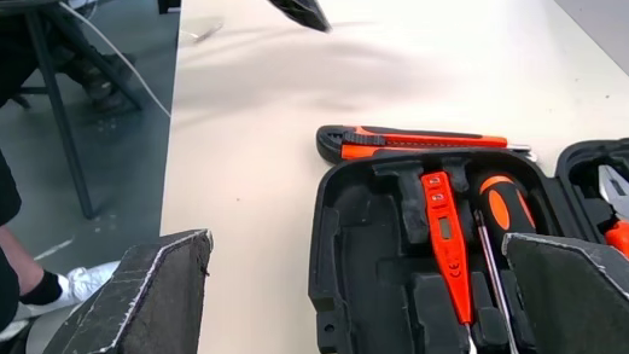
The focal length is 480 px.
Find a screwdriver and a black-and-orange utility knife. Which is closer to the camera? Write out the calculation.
Screwdriver: at (447, 237), depth ≈ 27.2 cm
Black-and-orange utility knife: at (339, 143), depth ≈ 34.0 cm
Compare the depths: 27.2 < 34.0
Closer: screwdriver
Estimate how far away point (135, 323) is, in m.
0.06
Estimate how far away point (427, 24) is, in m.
0.47
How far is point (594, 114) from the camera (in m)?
0.37
